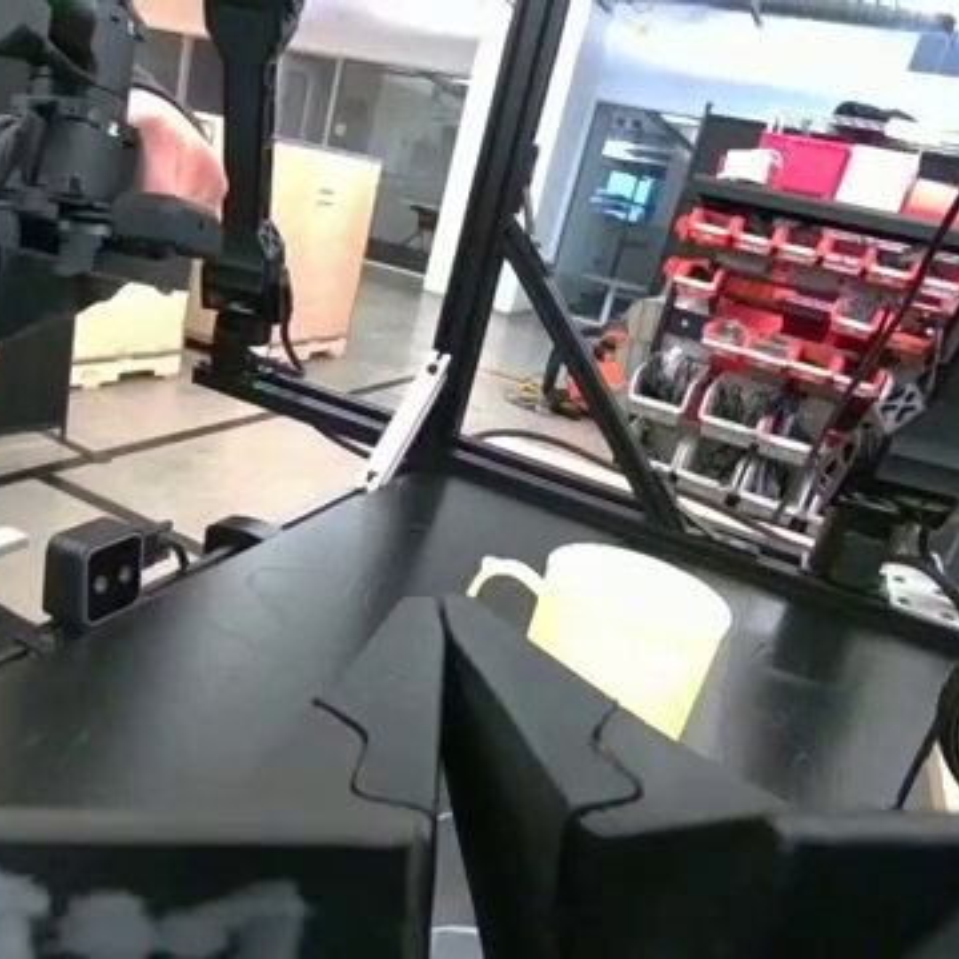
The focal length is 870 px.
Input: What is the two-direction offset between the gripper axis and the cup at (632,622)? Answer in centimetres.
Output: 11.0 to the right, 13.3 down
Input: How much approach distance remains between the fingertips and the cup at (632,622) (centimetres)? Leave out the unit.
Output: 23.4
